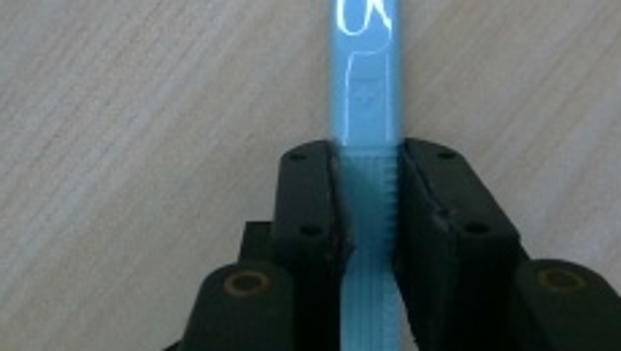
[request] Checking: how far is the spot at (x=247, y=98) from my camera right now, in cm? Number only.
[reply] 10.9
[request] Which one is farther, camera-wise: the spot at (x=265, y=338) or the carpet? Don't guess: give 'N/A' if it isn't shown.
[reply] N/A
